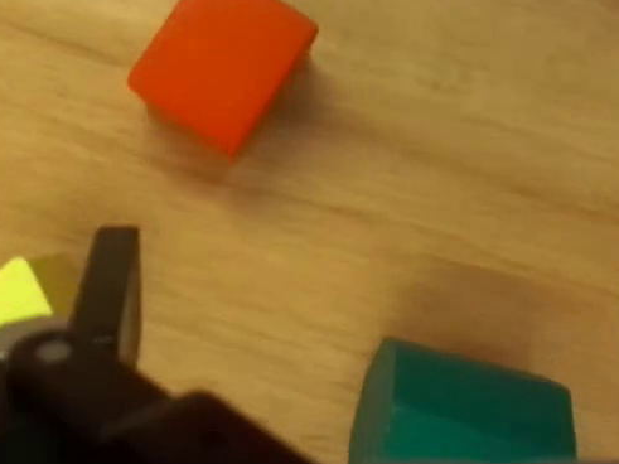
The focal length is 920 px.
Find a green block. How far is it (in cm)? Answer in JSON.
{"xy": [451, 410], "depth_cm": 18.2}
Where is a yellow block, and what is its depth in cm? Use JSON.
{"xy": [32, 286], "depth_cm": 18.7}
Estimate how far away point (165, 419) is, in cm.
9.4
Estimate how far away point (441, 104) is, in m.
0.221
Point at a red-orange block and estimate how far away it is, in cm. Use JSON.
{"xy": [227, 51], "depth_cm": 19.0}
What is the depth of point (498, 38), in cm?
22.2
